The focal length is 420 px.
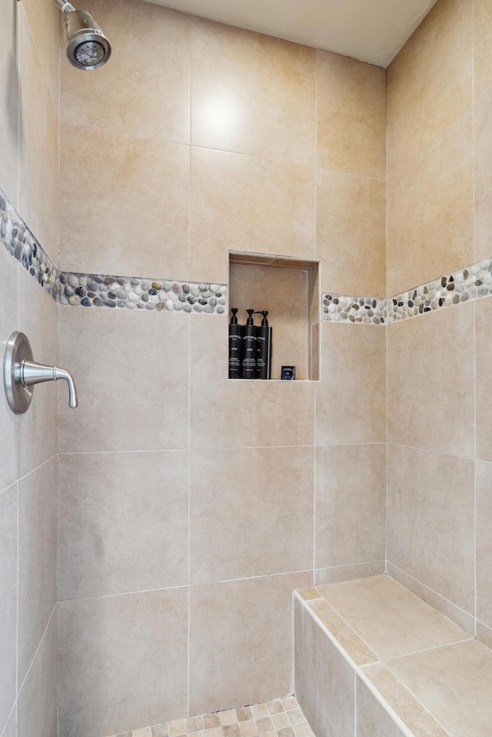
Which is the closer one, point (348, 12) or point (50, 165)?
point (50, 165)

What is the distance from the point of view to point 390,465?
1.60 meters

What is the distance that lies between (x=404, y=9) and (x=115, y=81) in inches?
39.3

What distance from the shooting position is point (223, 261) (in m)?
1.45

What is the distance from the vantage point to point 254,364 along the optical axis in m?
1.52

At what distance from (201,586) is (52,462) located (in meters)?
0.64

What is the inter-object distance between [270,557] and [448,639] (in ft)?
1.94

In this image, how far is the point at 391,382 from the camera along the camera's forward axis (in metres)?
1.62

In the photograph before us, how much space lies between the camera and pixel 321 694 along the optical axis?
4.06ft

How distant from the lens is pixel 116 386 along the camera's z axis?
134 centimetres

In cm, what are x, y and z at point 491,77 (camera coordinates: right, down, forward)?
(70, -83, 122)

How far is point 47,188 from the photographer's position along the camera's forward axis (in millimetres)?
1167

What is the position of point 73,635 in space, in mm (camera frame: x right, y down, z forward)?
(-538, 834, 1260)

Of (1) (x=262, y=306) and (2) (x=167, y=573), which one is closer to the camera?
(2) (x=167, y=573)

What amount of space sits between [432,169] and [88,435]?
1.44 m

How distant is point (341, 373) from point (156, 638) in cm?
112

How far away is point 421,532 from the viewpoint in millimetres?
1423

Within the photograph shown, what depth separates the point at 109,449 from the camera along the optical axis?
1.32 meters

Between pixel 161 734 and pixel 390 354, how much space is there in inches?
59.9

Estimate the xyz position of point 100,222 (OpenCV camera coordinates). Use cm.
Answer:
(-46, -46, 135)
